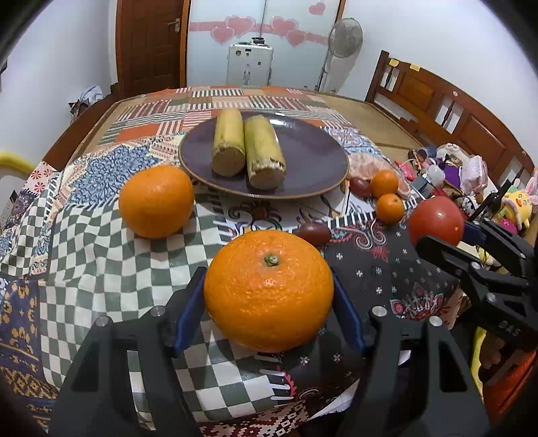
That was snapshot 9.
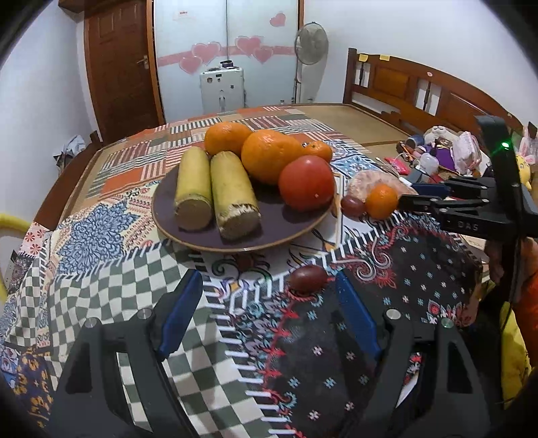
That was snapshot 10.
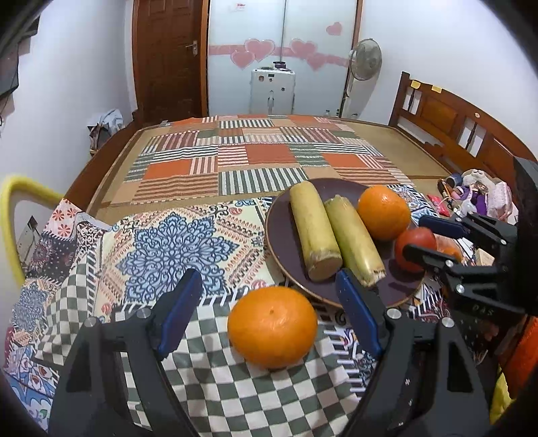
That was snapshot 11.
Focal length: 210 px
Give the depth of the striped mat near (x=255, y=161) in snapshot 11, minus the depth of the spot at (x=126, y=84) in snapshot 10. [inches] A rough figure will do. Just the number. -35
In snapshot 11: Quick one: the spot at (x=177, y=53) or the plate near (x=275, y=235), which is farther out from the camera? spot at (x=177, y=53)
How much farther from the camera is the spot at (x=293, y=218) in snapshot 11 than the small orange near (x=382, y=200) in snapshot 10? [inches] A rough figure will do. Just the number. 2
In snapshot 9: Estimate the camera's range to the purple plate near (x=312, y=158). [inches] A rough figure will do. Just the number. 9
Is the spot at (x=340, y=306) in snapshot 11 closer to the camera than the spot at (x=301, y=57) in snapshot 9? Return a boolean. true
